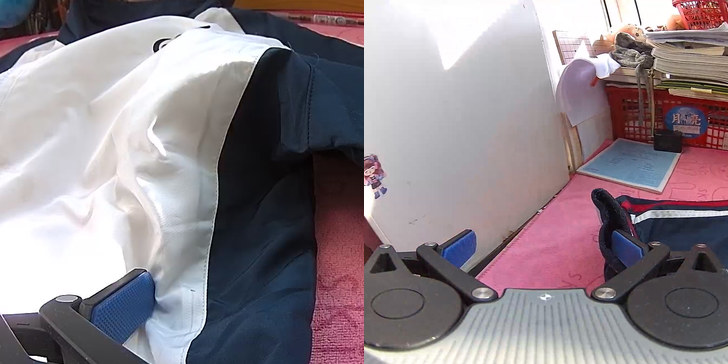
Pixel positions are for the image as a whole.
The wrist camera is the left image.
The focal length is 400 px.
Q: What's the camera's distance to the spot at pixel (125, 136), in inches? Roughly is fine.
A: 7
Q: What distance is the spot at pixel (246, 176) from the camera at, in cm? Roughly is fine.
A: 17
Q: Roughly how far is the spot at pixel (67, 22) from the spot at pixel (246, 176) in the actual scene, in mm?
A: 347
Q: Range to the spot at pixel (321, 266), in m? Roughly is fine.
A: 0.16
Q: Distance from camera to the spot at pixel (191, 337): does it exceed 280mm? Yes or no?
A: No
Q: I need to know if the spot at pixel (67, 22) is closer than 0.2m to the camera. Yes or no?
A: No
